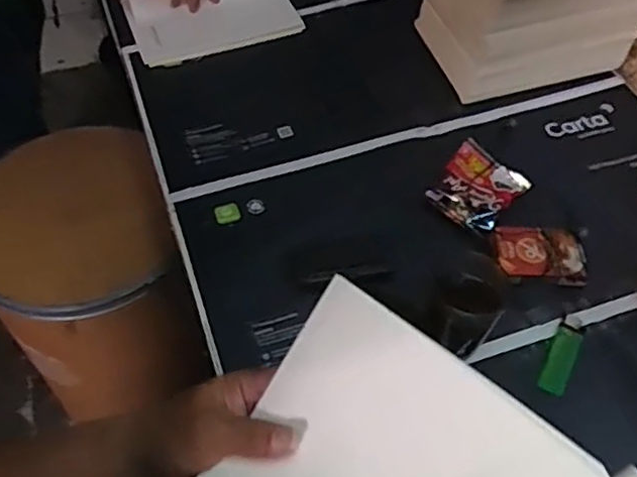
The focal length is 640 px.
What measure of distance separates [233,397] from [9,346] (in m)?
1.430

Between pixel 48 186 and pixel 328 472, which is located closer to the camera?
pixel 328 472

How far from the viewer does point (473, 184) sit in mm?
717

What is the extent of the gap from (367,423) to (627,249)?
46.2 centimetres

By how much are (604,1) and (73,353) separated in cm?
90.2

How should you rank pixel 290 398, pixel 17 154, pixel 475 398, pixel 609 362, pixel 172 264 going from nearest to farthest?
pixel 475 398, pixel 290 398, pixel 609 362, pixel 172 264, pixel 17 154

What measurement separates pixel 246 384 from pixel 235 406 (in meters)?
0.016

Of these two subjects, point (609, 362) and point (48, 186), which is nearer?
point (609, 362)

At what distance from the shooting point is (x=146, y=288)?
0.928 meters

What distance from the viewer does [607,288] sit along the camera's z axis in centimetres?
67.4

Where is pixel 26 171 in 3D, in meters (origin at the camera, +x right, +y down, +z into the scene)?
(-0.475, -0.109, 1.019)

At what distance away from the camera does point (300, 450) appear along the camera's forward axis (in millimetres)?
370

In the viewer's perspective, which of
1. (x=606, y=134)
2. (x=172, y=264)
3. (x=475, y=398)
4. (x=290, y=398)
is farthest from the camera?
(x=172, y=264)

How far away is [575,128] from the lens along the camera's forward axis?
31.50 inches

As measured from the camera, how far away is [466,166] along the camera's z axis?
2.361 feet

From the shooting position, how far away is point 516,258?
655 millimetres

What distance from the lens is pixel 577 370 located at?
1.986ft

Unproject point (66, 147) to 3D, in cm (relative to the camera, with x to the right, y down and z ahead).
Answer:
(-42.5, -15.3, 105.7)

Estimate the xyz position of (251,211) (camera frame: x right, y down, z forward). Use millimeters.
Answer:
(-76, -31, 724)

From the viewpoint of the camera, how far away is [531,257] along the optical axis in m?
0.657

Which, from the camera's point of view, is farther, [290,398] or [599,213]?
[599,213]

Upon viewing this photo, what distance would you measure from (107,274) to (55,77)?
5.008ft

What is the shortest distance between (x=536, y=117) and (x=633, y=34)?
6.31 inches
